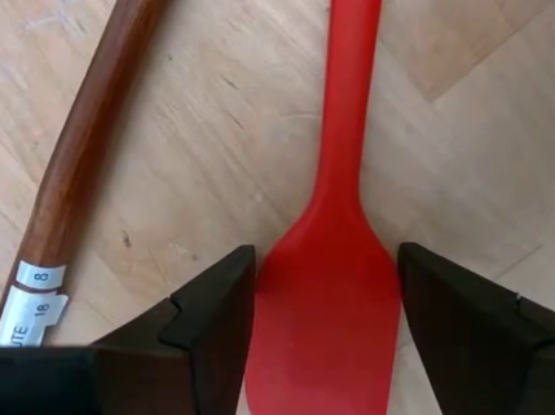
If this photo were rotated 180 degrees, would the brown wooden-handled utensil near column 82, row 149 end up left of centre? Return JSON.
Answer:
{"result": "no"}
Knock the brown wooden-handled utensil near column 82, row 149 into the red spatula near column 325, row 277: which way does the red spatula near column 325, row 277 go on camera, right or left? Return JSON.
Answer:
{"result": "right"}
